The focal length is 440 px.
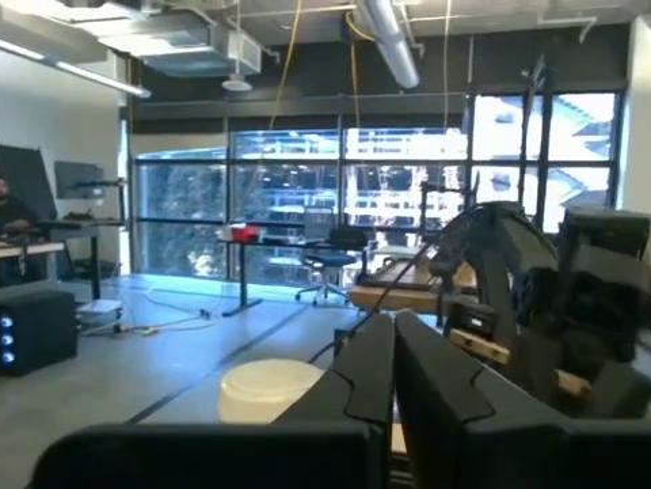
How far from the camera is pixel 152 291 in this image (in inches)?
200.52

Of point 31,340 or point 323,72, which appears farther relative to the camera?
point 323,72

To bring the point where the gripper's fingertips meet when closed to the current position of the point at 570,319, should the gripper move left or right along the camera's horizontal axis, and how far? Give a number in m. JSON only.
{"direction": "right", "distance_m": 0.153}

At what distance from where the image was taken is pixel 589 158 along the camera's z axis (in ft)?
13.136

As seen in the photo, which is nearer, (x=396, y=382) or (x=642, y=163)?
(x=396, y=382)

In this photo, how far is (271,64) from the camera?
4752mm

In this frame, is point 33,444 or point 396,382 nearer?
point 396,382

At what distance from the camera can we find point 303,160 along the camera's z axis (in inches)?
184.89

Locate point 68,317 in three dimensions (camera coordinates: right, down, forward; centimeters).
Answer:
(-183.3, 52.0, 324.6)

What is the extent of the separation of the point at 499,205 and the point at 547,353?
1.147 feet

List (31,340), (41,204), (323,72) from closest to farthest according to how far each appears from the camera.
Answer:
(31,340) → (41,204) → (323,72)

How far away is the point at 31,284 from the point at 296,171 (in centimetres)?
254.3

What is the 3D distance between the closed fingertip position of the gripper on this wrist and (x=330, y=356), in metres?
3.243

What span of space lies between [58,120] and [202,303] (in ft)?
7.153

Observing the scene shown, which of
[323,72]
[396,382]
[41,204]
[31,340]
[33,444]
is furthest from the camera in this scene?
[323,72]

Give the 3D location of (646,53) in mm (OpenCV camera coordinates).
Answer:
(2849, -1696, 3688)

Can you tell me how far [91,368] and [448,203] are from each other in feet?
10.828

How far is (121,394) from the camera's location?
2.695 metres

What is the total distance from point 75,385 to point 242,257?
7.024 ft

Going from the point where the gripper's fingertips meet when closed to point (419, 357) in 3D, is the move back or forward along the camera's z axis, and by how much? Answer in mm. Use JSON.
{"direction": "back", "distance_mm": 30}

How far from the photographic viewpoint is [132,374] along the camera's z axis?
2.992 meters

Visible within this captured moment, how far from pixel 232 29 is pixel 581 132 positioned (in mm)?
3521

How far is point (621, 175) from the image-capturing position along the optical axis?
3.817 meters

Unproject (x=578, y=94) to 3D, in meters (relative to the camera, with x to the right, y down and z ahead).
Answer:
(2.408, -1.429, 4.009)

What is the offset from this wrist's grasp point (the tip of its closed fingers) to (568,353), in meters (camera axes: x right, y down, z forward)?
(0.146, 0.053, 0.174)

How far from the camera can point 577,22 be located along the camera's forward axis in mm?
3808

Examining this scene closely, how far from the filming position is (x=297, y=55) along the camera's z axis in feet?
15.303
